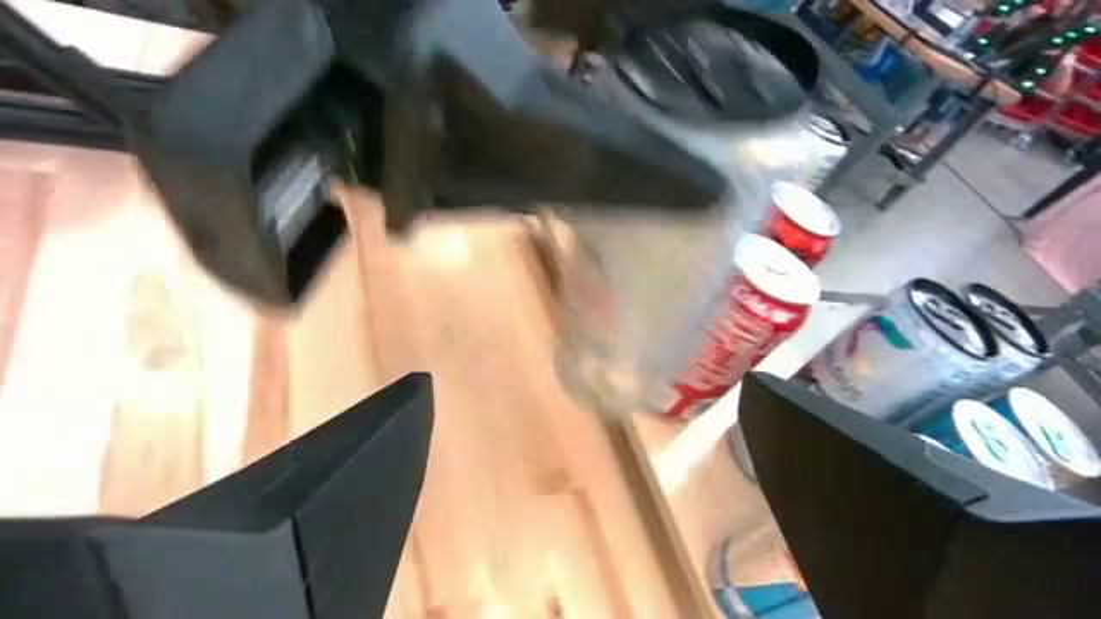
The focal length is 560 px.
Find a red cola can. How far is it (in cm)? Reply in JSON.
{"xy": [775, 293], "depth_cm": 29.7}
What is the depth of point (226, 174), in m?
0.077
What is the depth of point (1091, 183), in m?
3.748
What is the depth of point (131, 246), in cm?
35.5
